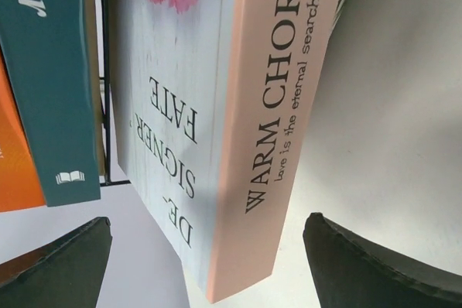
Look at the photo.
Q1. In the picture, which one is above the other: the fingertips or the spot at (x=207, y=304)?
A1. the fingertips

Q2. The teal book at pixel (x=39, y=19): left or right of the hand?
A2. left

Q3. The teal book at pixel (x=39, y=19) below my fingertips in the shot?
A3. no

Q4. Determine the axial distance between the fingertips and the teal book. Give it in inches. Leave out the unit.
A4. 2.9

